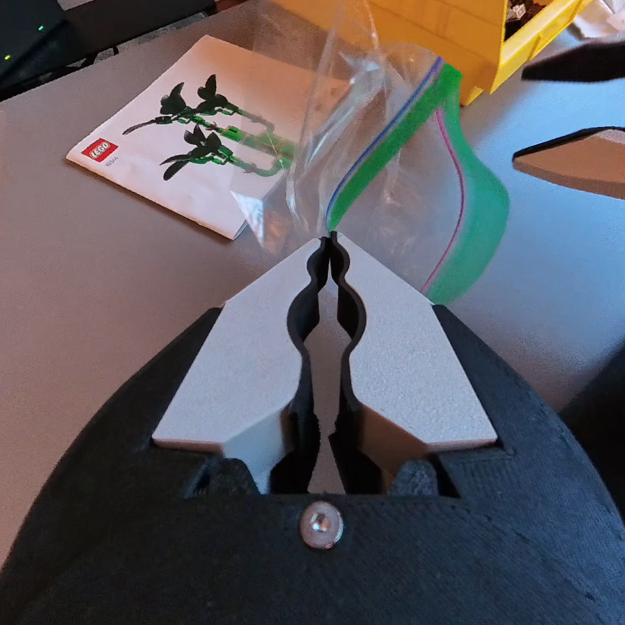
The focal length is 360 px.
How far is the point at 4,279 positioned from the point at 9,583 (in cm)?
29.4

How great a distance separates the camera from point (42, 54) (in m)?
0.370

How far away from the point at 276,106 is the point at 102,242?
19.1 centimetres

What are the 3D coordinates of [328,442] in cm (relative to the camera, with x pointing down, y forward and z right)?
(7.3, 22.3, 1.0)

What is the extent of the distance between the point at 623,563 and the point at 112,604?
6.6cm

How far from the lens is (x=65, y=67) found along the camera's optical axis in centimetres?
36.9

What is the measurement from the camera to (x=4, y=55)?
13.89 inches

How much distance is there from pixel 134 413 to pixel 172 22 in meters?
0.476

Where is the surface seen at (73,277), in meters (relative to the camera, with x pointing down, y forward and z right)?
(-0.028, 0.274, -0.173)

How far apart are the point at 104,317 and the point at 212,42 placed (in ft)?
0.999

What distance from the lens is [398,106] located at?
13.7 centimetres

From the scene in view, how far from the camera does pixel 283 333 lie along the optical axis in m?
0.089

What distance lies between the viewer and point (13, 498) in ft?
0.745

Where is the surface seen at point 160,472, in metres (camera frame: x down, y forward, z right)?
(0.026, 0.065, -0.025)

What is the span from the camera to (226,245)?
0.274 meters

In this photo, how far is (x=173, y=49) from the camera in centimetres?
36.0

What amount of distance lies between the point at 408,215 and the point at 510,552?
0.129 m

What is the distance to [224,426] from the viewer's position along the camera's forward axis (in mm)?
71
